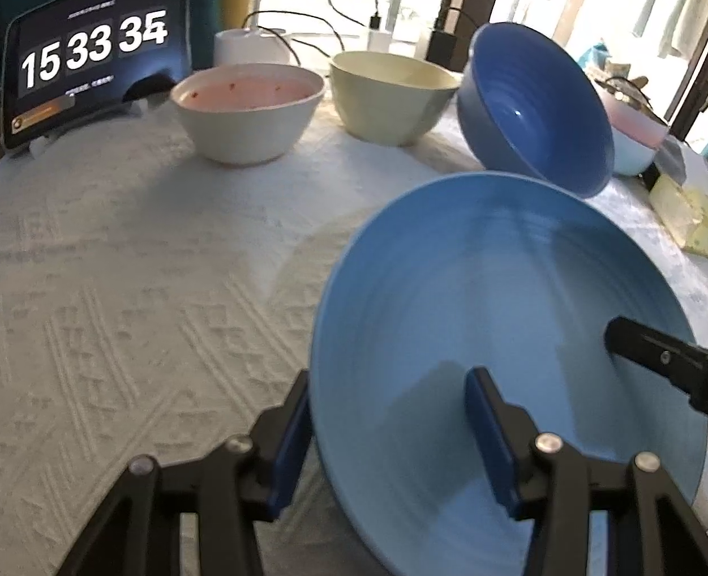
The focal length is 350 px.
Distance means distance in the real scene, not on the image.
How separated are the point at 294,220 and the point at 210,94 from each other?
0.499 ft

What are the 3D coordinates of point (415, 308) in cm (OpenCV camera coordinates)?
(2.4, 0.8, 13.5)

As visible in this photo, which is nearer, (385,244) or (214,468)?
(214,468)

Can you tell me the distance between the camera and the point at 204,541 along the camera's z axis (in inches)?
1.92

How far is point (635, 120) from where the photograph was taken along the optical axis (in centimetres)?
25.9

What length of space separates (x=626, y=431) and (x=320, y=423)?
0.144 m

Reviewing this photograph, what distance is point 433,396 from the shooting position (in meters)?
0.121

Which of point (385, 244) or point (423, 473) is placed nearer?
point (423, 473)

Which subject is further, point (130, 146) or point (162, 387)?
point (130, 146)

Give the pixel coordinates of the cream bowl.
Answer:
(393, 96)

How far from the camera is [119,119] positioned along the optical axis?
0.908 feet

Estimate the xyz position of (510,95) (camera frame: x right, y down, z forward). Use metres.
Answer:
(0.141, -0.182, 0.264)

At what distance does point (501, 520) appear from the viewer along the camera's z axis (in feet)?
0.307

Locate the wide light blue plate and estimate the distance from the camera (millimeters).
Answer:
[506, 379], 131 millimeters

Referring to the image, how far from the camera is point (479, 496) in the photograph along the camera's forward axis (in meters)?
0.100

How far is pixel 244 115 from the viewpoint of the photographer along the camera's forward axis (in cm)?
18.3

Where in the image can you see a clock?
[95, 51]

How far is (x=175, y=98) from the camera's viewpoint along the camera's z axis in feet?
0.638

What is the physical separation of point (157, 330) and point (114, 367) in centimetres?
2.9

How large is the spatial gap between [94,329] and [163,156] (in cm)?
16.1
